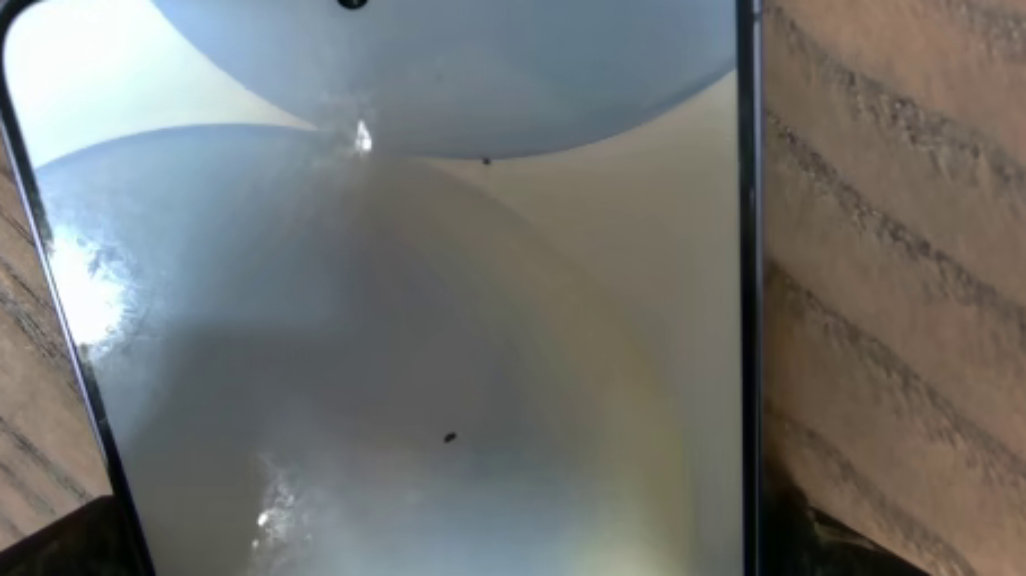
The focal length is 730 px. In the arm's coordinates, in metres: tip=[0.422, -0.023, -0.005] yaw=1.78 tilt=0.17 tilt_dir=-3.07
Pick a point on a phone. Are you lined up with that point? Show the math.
Phone: pixel (383, 145)
Where the gripper would land: (456, 538)
Offset right in the picture: about -0.009 m
Offset up in the picture: about 0.051 m
Picture right, in the arm's axes = (cos(yaw), sin(yaw)) = (cos(1.78), sin(1.78)) = (-0.208, 0.978)
Picture up, in the arm's axes = (-sin(yaw), cos(yaw)) = (-0.978, -0.208)
Move = offset right * picture right + offset up * picture up = -0.009 * (-0.208, 0.978) + 0.051 * (-0.978, -0.208) = (-0.048, -0.019) m
Goal = tip + move = (0.422, -0.023) + (-0.048, -0.019) = (0.374, -0.042) m
Distance to move = sqrt((-0.048)^2 + (-0.019)^2) = 0.052 m
Lined up (within 0.02 m)? 0.052 >= 0.02, so no
